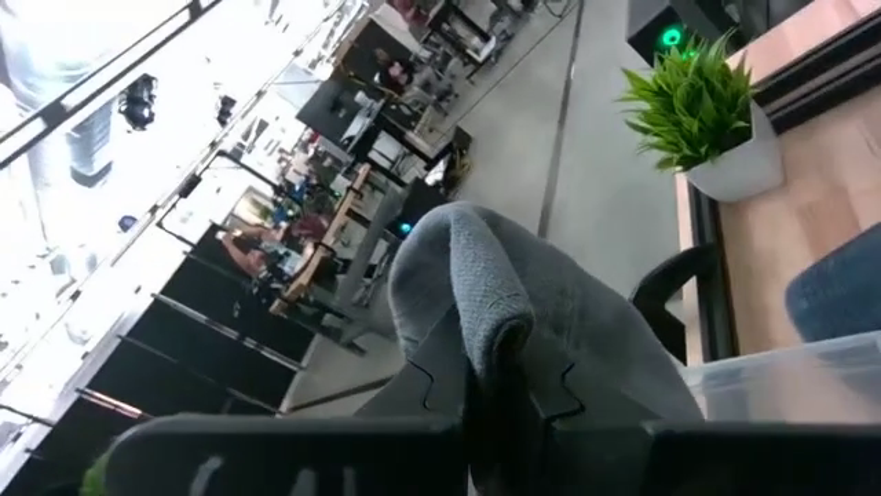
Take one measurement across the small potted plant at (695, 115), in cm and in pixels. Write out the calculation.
Physical size ≈ 15.3 cm
Edges: (669, 52), (731, 200)
Apparent size = √((731 − 669)² + (200 − 52)²) = 160 px
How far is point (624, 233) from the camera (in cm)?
192.3
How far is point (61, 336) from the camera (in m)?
3.94
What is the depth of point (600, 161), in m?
2.42
